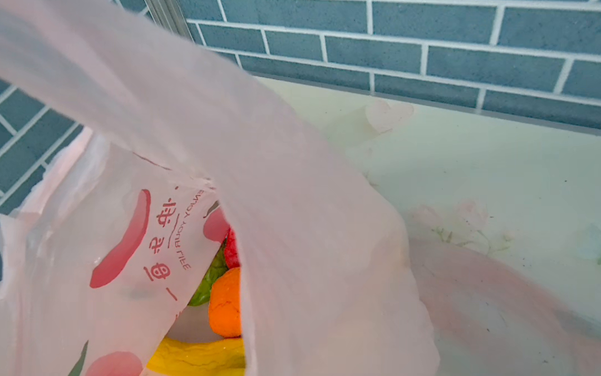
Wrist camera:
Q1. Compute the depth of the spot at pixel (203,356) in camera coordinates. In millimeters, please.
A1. 302 mm

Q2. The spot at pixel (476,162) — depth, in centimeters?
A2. 41 cm

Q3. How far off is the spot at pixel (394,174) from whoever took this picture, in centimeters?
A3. 42 cm

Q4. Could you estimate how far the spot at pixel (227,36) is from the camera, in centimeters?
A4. 62 cm

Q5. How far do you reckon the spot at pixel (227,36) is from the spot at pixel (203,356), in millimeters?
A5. 484 mm

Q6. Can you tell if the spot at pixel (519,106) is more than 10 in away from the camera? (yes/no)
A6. yes

